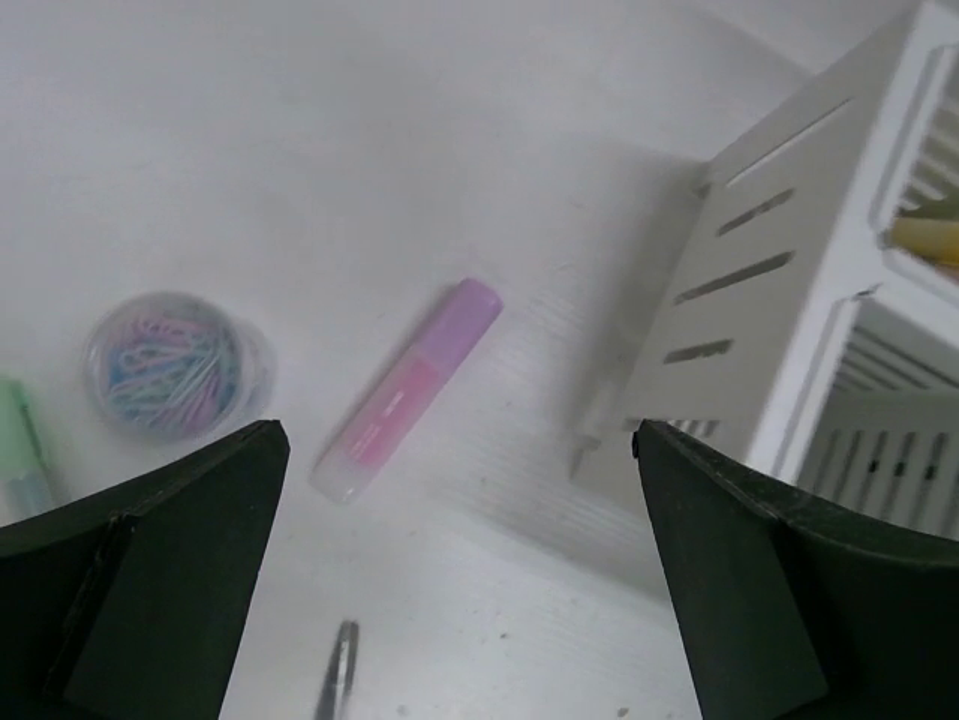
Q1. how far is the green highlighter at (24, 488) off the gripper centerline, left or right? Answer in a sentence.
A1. The arm's lateral step to align the jaws with the green highlighter at (24, 488) is 183mm to the left.

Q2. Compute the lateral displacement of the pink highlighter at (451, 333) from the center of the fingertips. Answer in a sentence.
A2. Measured sideways from the fingers, the position of the pink highlighter at (451, 333) is 8mm to the left.

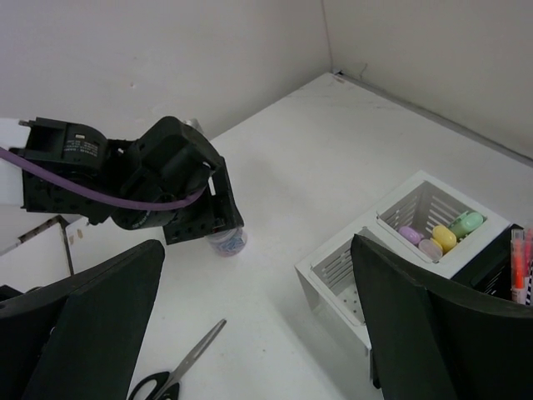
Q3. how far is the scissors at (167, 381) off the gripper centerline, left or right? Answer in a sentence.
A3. The arm's lateral step to align the jaws with the scissors at (167, 381) is 124mm to the left.

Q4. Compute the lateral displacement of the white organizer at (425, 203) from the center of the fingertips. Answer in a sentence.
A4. Measured sideways from the fingers, the position of the white organizer at (425, 203) is 192mm to the right.

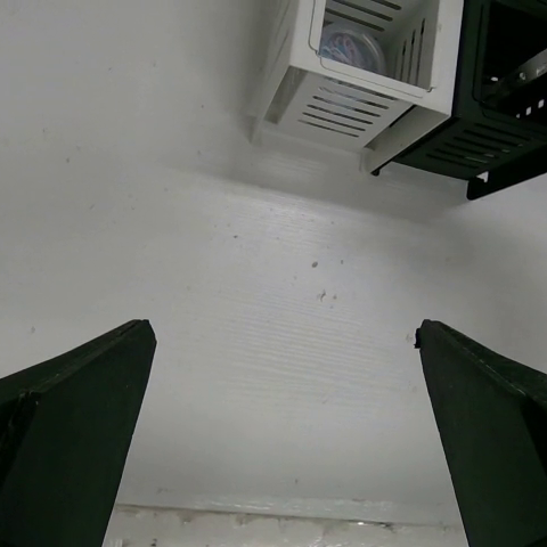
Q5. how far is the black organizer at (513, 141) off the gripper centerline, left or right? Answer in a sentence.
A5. The arm's lateral step to align the jaws with the black organizer at (513, 141) is 158mm to the right.

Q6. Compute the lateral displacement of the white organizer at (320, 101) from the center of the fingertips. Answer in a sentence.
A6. Measured sideways from the fingers, the position of the white organizer at (320, 101) is 19mm to the right.

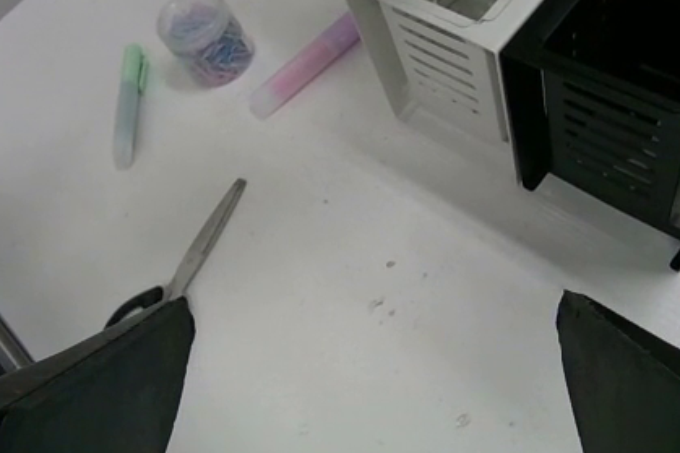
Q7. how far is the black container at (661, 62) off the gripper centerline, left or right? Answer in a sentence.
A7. The arm's lateral step to align the jaws with the black container at (661, 62) is 157mm to the right.

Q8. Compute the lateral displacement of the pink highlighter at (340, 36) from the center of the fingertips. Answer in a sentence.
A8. Measured sideways from the fingers, the position of the pink highlighter at (340, 36) is 36mm to the left.

